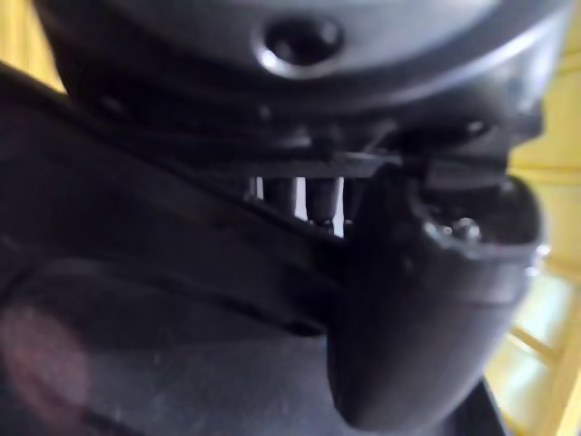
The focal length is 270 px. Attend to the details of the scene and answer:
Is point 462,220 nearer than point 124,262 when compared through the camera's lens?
Yes

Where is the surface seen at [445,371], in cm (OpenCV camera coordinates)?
(2.8, 2.7, 5.4)

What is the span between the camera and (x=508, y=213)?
0.050 metres

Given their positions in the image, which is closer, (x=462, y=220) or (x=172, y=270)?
(x=462, y=220)

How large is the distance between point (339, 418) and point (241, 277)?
0.052 metres

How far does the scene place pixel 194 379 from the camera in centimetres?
8.0

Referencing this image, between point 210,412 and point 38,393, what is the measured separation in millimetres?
45

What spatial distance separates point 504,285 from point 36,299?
10.8 centimetres

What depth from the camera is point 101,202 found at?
0.066 meters

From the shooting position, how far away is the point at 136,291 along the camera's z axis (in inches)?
2.99

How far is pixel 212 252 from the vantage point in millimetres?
70

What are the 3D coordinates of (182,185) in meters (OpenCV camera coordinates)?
(-0.028, -0.011, 0.063)

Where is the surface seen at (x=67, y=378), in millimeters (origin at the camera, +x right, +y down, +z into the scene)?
(-64, 40, 74)

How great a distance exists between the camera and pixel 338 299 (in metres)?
0.070

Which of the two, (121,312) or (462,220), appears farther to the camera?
(121,312)

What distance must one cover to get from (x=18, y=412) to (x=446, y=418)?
12.5 centimetres

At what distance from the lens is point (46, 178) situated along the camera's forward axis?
0.205 ft

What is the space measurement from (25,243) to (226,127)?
0.197 feet

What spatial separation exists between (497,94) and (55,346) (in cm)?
11.9

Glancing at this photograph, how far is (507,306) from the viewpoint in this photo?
47 mm

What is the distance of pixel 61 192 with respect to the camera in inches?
2.52
